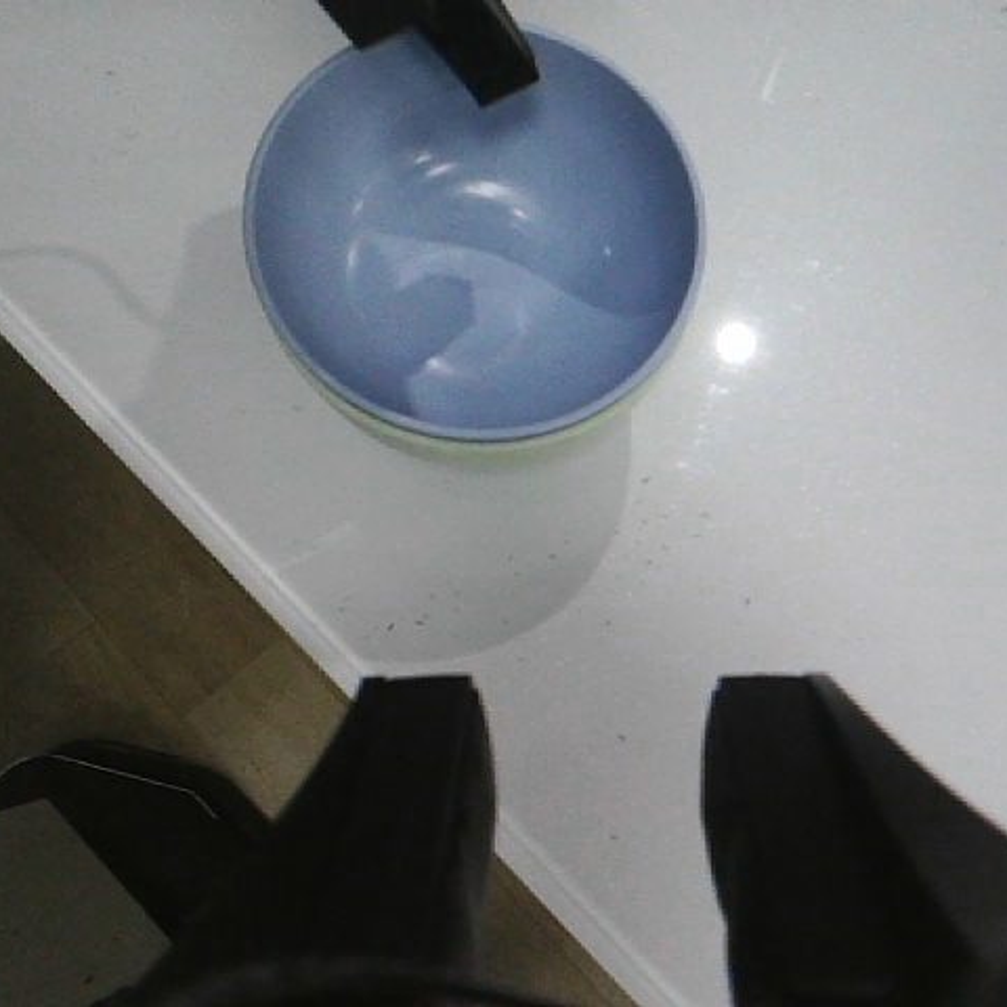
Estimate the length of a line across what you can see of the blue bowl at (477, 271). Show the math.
Actual span ≈ 13.3 cm
Edge pixels: (246, 241), (697, 234)
Span in the image = √((697 − 246)² + (241 − 234)²) = 451 px
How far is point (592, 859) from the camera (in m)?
0.307
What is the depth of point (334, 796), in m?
0.093
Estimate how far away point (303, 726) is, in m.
1.016
